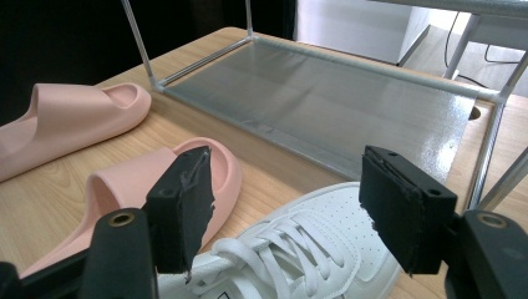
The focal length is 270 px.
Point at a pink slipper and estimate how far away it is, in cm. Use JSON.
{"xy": [77, 115], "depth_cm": 34.1}
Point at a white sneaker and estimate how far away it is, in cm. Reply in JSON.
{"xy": [310, 252], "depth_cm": 16.6}
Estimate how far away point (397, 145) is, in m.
0.337
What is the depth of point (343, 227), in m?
0.191
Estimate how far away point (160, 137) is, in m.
0.378
